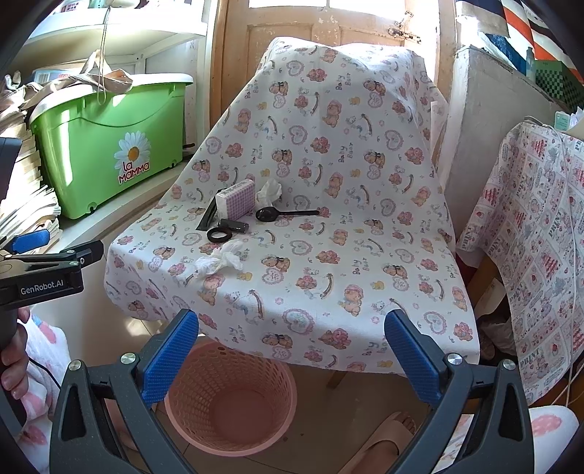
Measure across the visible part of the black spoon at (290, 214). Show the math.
Actual size ≈ 11.5 cm
Edge pixels: (255, 214), (319, 214)
Size in pixels = 319 - 255 = 64 px
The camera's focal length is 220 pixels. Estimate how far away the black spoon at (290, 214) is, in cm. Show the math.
Distance = focal length · actual size / size in pixels = 220 · 11.5 / 64 = 39.5 cm
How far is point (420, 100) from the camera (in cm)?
38.1
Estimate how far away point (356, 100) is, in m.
0.303
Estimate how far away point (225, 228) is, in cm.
34.1
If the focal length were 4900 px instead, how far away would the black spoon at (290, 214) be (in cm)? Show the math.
Distance = focal length · actual size / size in pixels = 4900 · 11.5 / 64 = 880.5 cm
